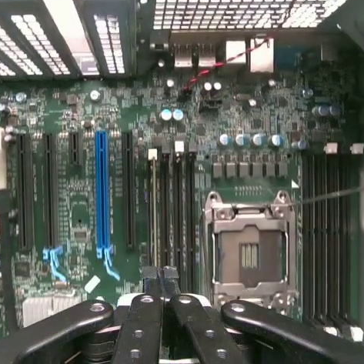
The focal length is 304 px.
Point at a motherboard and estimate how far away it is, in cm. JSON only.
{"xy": [82, 202], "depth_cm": 24.5}
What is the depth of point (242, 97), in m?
0.242
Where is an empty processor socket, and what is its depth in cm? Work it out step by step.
Pixel: (249, 252)
Endpoints: (204, 253), (296, 252)
Size in pixels = √((296 - 204)² + (253 - 252)²) = 92 px
Real size ≈ 7.5 cm
Distance = focal length · real size / size in pixels = 304 · 7.5 / 92 = 24.8 cm
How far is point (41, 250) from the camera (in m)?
0.246
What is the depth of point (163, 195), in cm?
24.3
